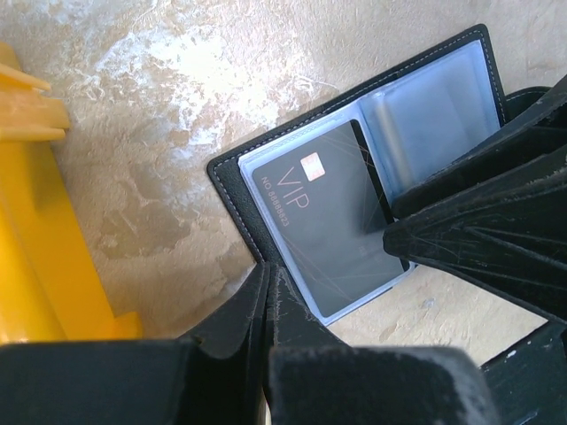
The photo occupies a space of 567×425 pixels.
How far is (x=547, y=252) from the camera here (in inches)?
4.56

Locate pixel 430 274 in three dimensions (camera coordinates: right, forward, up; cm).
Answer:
(8.3, 20.3, -3.5)

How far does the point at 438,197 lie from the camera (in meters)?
0.158

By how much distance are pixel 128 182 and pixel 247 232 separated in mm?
54

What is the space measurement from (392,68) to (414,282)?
118mm

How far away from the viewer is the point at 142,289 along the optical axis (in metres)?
0.152

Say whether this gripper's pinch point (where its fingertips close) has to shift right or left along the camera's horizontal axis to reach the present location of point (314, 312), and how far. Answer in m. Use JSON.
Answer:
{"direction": "right", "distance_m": 0.021}

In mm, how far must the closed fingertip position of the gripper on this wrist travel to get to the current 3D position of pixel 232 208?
33

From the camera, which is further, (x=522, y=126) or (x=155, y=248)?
(x=155, y=248)

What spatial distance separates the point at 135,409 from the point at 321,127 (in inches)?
5.50

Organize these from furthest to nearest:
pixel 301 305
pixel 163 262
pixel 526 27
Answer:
pixel 526 27
pixel 163 262
pixel 301 305

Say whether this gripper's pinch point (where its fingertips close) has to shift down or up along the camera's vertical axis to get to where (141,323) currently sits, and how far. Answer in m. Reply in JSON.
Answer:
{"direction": "down", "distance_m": 0.024}

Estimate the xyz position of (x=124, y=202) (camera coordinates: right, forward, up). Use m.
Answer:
(-0.068, 0.142, 0.005)

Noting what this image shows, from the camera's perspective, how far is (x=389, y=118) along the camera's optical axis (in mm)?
162

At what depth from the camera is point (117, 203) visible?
14.1cm

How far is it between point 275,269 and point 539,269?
3.85 inches

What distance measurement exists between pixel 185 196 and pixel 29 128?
60 mm

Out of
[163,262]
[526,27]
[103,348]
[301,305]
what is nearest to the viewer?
[103,348]

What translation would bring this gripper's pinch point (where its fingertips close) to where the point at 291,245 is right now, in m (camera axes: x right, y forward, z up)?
(0.009, 0.013, 0.010)

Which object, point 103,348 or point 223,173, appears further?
point 223,173

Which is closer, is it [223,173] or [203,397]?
[203,397]

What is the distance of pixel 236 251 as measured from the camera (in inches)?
6.39

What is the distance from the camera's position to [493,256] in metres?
0.130

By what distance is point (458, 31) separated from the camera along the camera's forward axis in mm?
173

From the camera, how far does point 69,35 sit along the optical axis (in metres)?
0.124

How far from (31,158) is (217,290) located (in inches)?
3.56

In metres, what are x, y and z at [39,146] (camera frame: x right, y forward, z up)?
(-0.088, 0.120, 0.024)
